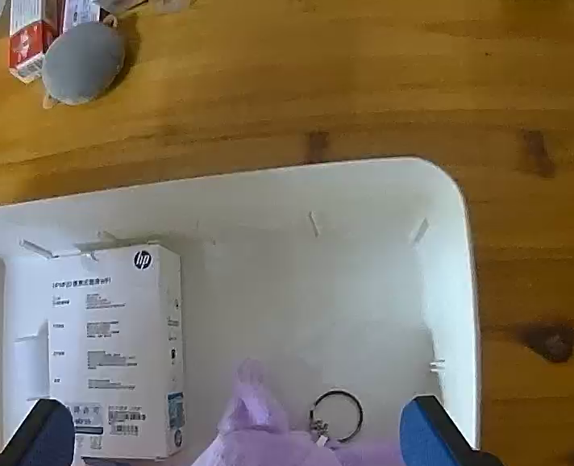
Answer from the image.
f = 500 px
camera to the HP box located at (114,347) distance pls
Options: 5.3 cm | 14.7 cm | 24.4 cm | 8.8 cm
24.4 cm

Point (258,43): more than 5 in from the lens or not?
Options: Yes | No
Yes

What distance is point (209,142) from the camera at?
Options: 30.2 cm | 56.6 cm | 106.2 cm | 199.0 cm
30.2 cm

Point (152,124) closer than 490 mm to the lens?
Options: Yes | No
Yes

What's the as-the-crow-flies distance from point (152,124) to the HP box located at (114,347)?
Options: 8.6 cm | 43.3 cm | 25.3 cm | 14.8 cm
14.8 cm

